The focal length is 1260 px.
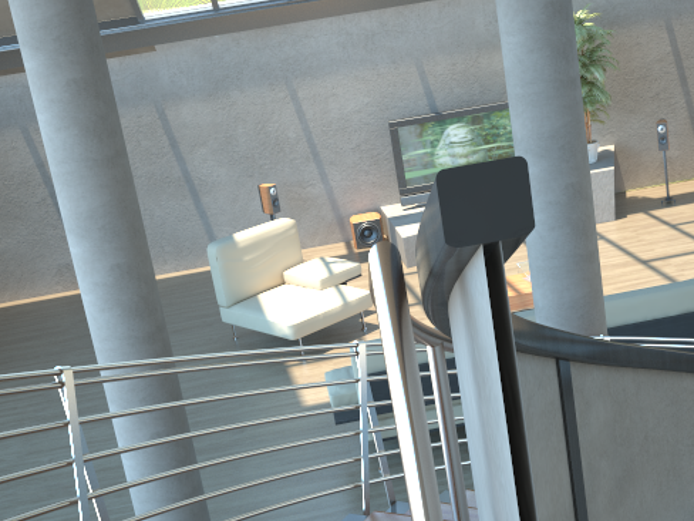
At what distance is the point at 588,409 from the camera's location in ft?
13.1

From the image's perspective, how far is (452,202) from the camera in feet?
4.52

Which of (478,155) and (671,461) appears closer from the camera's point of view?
(671,461)

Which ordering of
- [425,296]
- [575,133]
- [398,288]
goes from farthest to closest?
[575,133]
[425,296]
[398,288]

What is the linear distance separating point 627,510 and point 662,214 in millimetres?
10208

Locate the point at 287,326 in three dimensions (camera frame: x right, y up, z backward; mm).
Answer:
(-524, -596, -11394)

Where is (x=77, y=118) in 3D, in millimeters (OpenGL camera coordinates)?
(-1276, 671, -6153)

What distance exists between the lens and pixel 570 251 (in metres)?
6.53

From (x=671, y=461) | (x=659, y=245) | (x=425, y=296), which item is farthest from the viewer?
(x=659, y=245)

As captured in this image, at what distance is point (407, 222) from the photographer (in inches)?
560

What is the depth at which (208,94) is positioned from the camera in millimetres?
14648

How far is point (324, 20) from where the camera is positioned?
14.5 m

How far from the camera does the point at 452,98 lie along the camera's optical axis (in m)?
14.9

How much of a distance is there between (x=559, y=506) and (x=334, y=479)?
5.50 meters

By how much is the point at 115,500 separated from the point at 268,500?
1.22 m

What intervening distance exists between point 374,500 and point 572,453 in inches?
195

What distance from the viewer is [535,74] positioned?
6284mm

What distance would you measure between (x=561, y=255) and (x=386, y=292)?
5.07 meters

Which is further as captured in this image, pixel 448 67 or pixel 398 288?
pixel 448 67

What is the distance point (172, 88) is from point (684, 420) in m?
10.6

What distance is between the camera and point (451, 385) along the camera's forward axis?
893cm

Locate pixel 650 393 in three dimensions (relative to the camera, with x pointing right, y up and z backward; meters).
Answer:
(1.11, -0.49, -4.54)

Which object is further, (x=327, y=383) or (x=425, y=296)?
(x=327, y=383)
